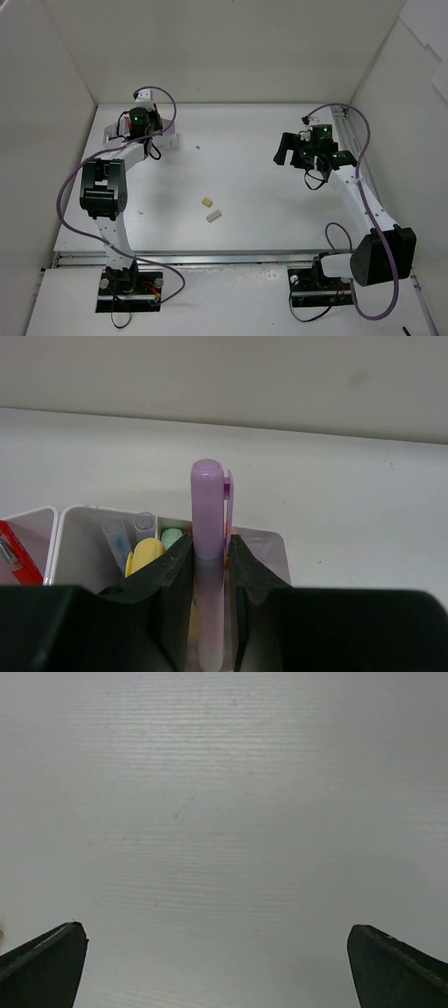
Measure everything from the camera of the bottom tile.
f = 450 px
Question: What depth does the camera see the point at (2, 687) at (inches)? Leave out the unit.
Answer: 14.9

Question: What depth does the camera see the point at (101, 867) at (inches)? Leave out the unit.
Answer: 13.9

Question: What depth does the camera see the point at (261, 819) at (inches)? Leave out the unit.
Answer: 12.3

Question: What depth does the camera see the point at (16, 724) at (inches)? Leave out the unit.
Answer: 14.8

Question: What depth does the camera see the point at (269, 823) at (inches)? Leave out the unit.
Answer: 12.3

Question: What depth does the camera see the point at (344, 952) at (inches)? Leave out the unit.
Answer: 11.7

